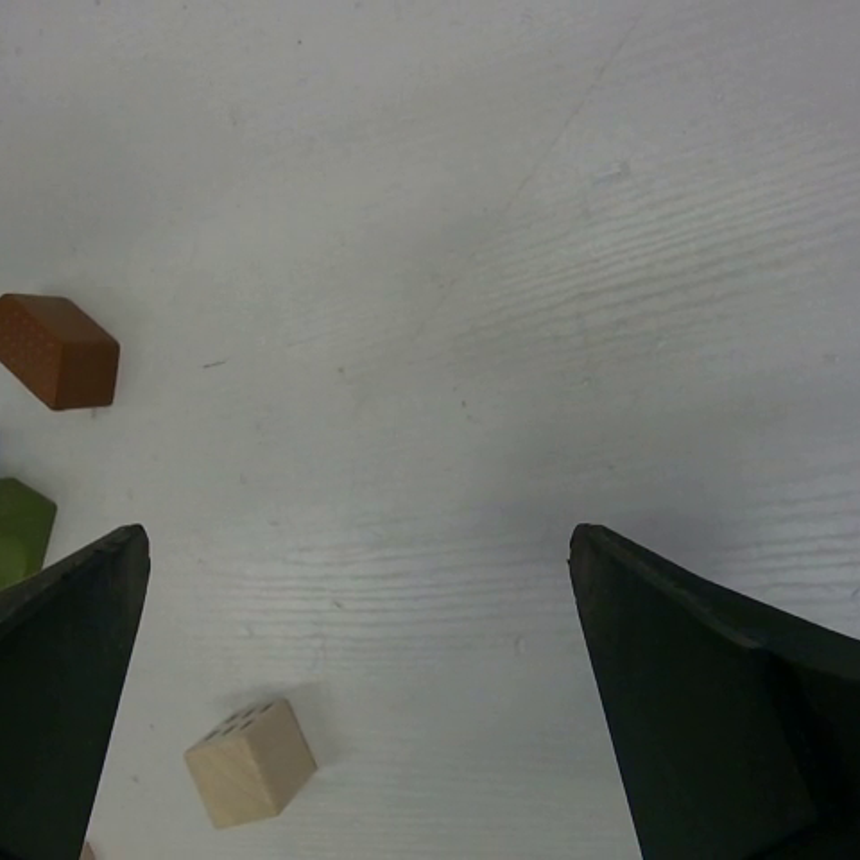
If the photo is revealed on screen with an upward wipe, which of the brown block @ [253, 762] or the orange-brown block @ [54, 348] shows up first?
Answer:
the brown block
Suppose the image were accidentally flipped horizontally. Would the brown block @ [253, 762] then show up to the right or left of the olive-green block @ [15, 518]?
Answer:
left
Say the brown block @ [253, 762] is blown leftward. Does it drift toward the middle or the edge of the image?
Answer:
the edge
